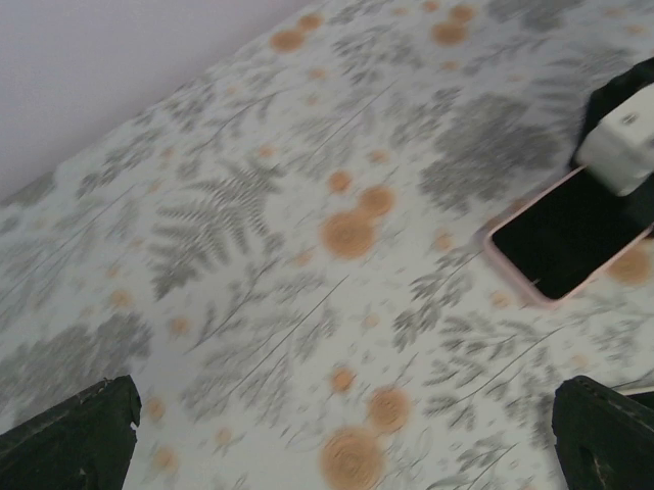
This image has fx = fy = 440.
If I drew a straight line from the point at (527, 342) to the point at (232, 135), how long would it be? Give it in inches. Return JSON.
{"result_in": 12.7}
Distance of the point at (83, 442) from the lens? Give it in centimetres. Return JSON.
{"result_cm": 7.8}
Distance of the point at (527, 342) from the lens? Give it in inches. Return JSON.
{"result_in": 12.5}
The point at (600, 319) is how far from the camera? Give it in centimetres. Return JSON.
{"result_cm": 32.2}
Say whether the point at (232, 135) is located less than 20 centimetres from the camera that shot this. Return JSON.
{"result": false}
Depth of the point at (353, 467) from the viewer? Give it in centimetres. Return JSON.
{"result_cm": 28.8}
